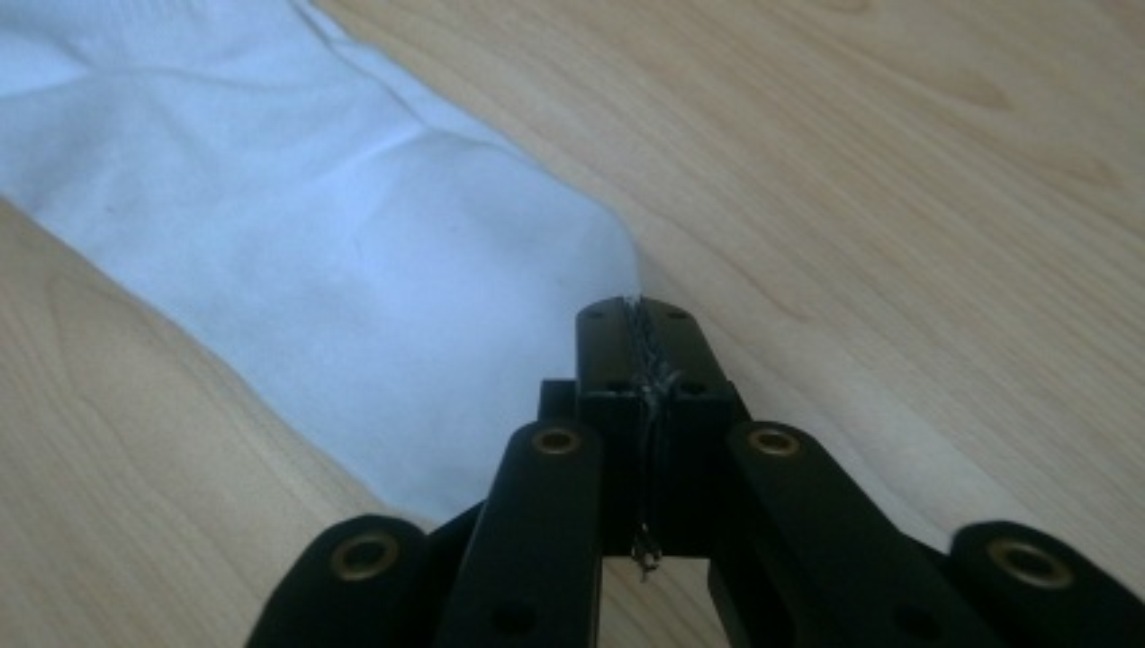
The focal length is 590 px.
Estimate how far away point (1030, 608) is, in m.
0.049
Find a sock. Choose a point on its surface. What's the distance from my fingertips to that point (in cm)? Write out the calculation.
Where the fingertips would meet: pixel (617, 357), depth ≈ 11.2 cm
Sock: pixel (311, 271), depth ≈ 15.1 cm
Forward = object depth − fingertip depth = 15.1 − 11.2 = 3.9 cm
Right of the fingertips ≈ -7.6 cm
Down from the fingertips ≈ -2.0 cm
Distance = √(forward² + right² + down²) = √(3.9² + (-7.6)² + (-2.0)²) = 8.8 cm
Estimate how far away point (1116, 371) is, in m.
0.151
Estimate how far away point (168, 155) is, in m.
0.154
